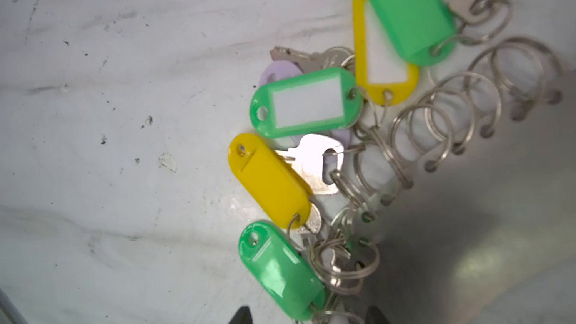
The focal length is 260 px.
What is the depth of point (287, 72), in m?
0.11
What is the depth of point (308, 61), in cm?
11.1
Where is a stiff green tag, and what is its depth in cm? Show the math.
Position in the image: (280, 270)
Edge pixels: (246, 226), (316, 311)
Size in pixels = sqrt((316 - 246)^2 + (311 - 226)^2) = 110 px
Actual size ≈ 4.7 cm
Depth = focal length * actual size / size in pixels = 260 * 4.7 / 110 = 11.1 cm
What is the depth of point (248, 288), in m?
0.13
